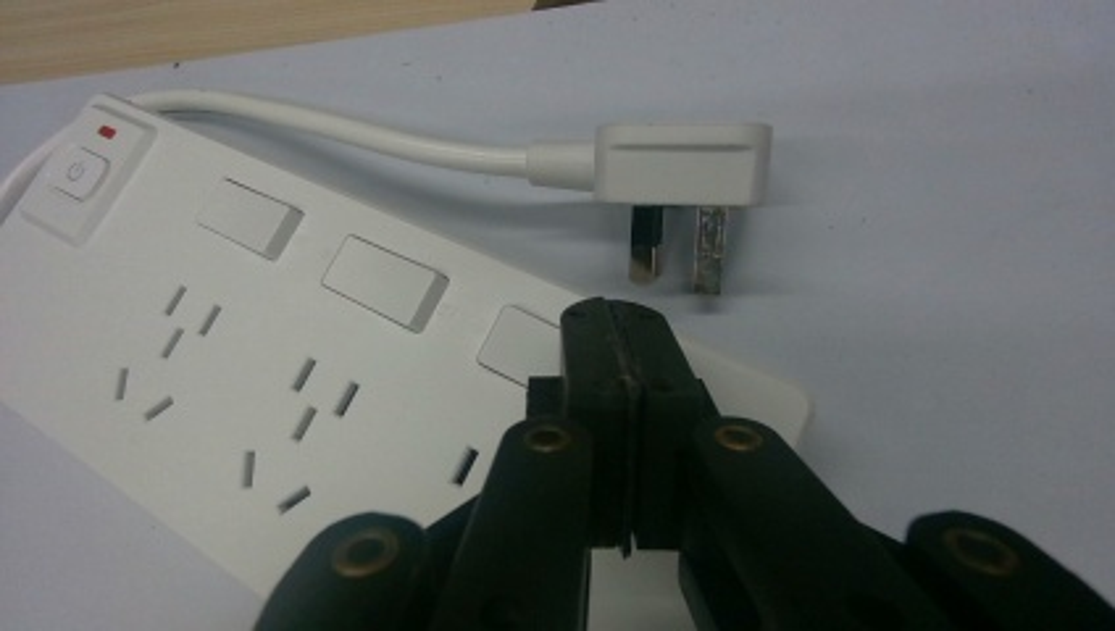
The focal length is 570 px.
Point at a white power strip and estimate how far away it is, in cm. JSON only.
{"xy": [272, 353], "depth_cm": 13.0}
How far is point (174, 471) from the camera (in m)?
0.128
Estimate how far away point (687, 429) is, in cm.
7.4
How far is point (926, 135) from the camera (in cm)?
13.5
